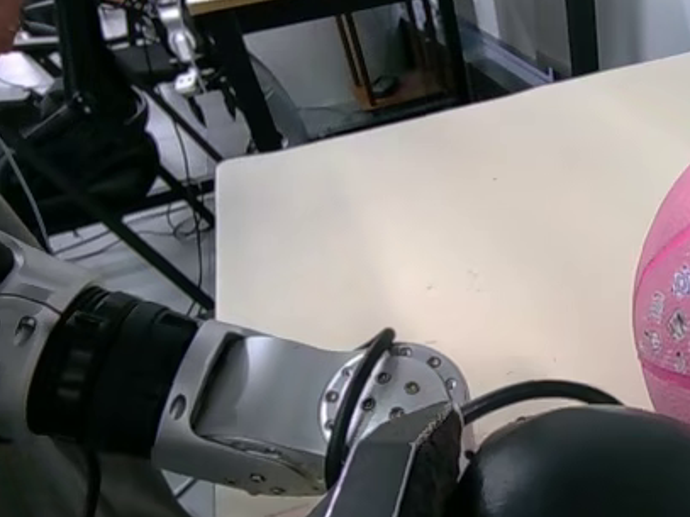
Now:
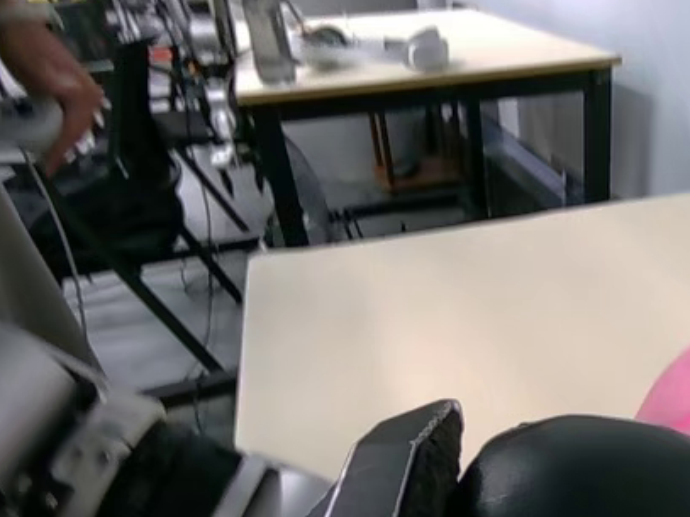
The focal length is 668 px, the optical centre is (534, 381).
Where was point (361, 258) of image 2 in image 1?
[337, 153]
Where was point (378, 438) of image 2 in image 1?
on the gripper
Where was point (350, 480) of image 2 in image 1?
on the gripper
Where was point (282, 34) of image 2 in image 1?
out of view
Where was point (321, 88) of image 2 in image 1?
out of view
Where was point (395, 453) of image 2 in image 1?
on the gripper
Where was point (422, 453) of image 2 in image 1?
on the gripper
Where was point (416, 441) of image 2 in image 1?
on the gripper
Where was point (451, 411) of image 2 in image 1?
on the gripper
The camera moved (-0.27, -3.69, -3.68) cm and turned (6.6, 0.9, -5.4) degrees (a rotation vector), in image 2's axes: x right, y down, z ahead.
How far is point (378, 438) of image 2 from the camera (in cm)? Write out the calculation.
In image 1: it moves with the camera, so can't triangulate
Estimated depth ≈ 7.9 cm
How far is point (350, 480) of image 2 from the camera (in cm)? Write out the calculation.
In image 1: it moves with the camera, so can't triangulate
Estimated depth ≈ 7.1 cm
